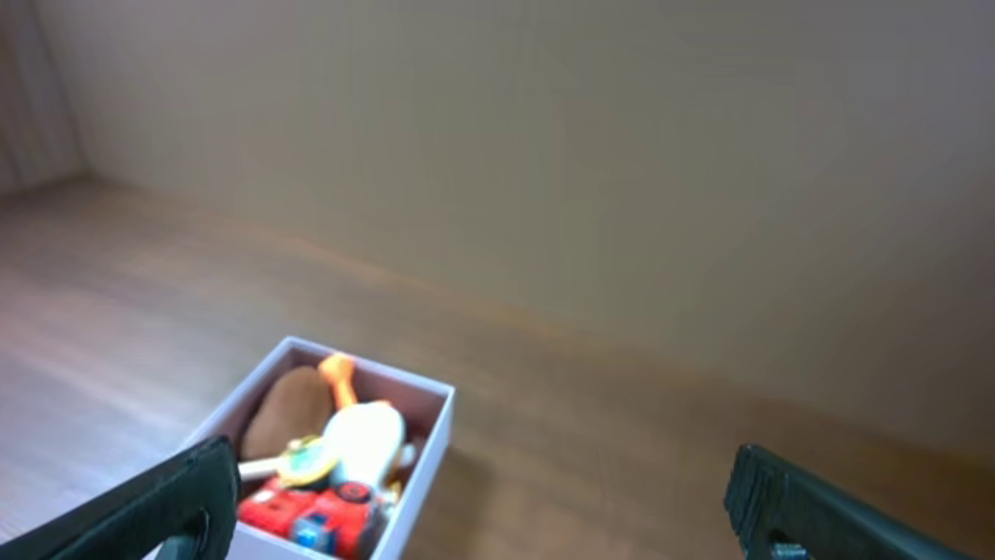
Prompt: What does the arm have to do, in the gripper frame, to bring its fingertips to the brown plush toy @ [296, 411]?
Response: left 18.4 centimetres, down 23.4 centimetres, forward 29.8 centimetres

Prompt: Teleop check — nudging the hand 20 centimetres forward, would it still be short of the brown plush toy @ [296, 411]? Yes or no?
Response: yes

